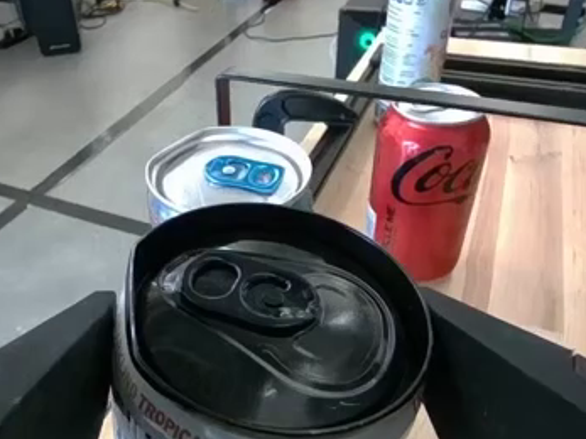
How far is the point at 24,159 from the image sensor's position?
2222mm

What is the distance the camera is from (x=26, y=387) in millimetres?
62

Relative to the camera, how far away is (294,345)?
0.094 metres

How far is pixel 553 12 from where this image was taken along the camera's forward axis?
290.5 cm

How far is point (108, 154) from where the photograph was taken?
226.6cm

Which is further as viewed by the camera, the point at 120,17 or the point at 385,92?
the point at 120,17

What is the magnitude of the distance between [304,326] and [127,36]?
3.717 metres

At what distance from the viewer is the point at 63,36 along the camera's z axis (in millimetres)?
3227

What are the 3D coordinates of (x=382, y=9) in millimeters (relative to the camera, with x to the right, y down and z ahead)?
(327, -790, 2122)

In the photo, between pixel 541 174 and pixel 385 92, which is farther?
pixel 541 174

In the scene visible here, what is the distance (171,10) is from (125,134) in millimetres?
1802

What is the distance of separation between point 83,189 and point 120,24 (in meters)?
2.024

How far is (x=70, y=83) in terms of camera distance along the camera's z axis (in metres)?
2.868

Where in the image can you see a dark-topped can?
(272, 355)

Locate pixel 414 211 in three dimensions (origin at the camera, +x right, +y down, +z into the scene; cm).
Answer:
(7.4, -0.5, 35.8)

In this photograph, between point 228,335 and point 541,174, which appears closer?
point 228,335

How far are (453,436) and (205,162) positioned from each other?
0.368 feet

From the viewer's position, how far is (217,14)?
374.1 cm
